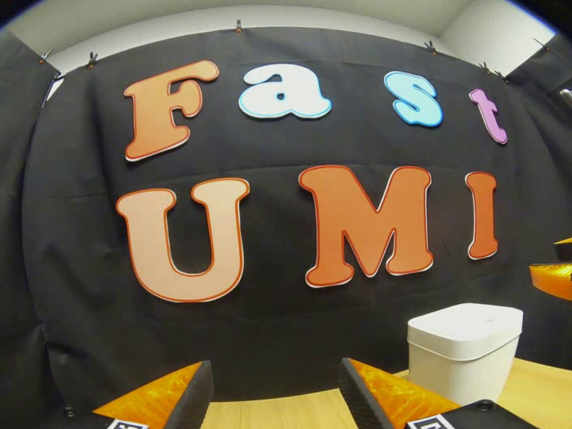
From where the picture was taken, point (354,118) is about 0.664 metres away.
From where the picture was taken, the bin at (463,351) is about 0.301 metres away.
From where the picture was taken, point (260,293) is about 0.589 metres away.
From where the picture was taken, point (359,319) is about 0.595 metres away.
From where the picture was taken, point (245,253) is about 0.602 metres away.
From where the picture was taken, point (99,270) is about 0.562 metres away.
